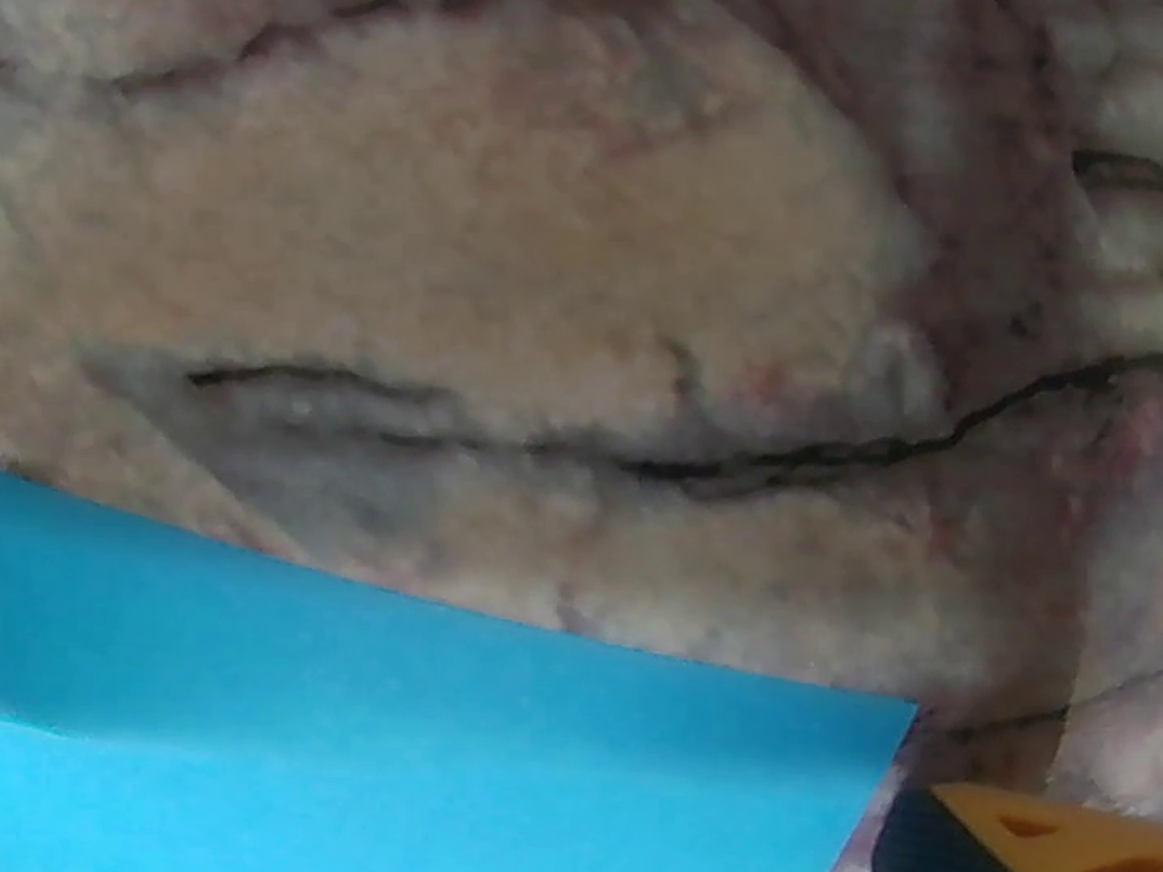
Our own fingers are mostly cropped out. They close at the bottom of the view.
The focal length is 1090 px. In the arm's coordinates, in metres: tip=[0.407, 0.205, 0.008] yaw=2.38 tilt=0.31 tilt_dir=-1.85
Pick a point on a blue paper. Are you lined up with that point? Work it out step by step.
Blue paper: pixel (333, 856)
Spot straight below the gripper: (468, 811)
Offset right in the picture ≈ -0.014 m
Offset up in the picture ≈ -0.008 m
Picture right, in the arm's axes = (cos(yaw), sin(yaw)) = (cos(2.38), sin(2.38)) = (-0.724, 0.690)
Picture up, in the arm's axes = (-sin(yaw), cos(yaw)) = (-0.690, -0.724)
Move = offset right × picture right + offset up × picture up = -0.014 × (-0.724, 0.690) + (-0.008) × (-0.690, -0.724) = (0.016, -0.004) m
New position = tip + move = (0.407, 0.205) + (0.016, -0.004) = (0.423, 0.201) m
Distance to move = √(0.016² + (-0.004)²) = 0.016 m
Lined up (within 0.02 m)? 0.016 < 0.02, so yes
